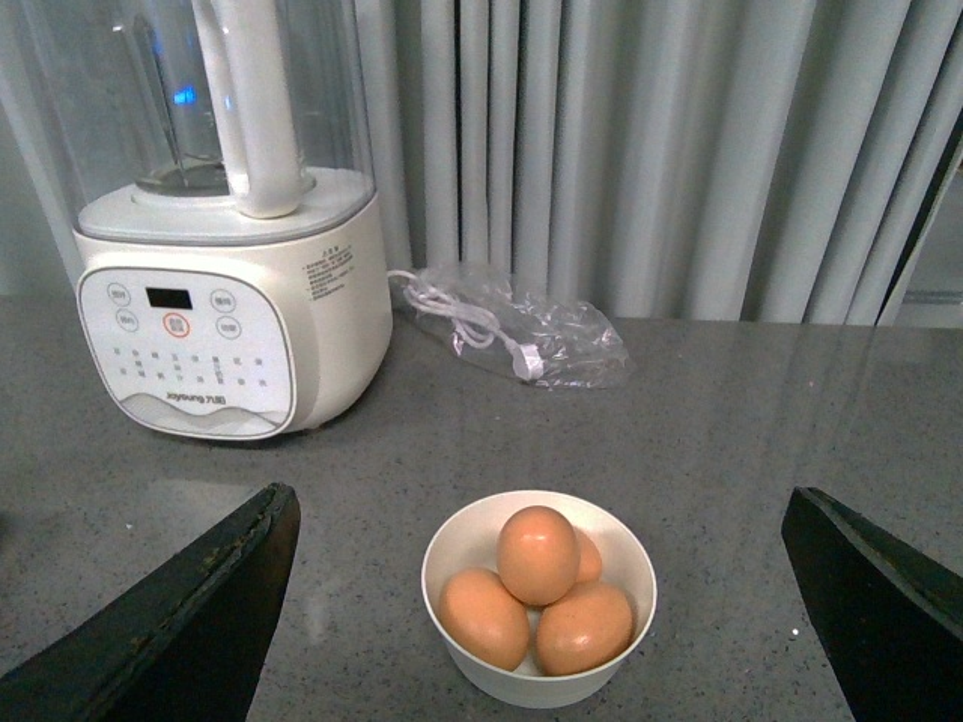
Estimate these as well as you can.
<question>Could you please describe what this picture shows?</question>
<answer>A white bowl of brown eggs sits on a dark speckled countertop between two black gripper fingers, with a white Joyoung appliance and a bagged power cord behind it and grey curtains in the background.</answer>
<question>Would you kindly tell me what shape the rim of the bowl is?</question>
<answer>Round, like a circle.</answer>
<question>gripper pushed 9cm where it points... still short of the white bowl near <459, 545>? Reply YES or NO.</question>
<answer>YES</answer>
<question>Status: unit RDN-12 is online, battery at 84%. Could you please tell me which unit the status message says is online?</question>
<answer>RDN-12</answer>
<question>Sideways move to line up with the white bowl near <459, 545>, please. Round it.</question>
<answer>2cm left</answer>
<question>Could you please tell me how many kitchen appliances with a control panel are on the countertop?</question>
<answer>There is one appliance with a control panel.</answer>
